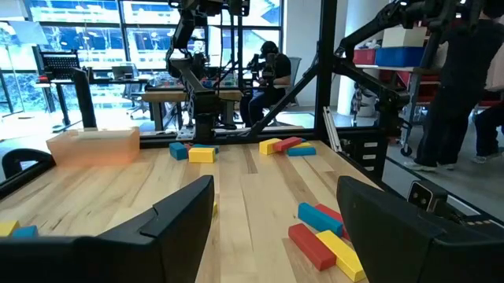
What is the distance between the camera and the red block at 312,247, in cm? The camera is 32 centimetres from the red block at 312,247.
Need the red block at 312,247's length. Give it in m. Probably 0.07 metres.
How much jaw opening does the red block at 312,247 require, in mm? I'd estimate 27 millimetres.
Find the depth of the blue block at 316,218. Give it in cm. Close to 38 centimetres.
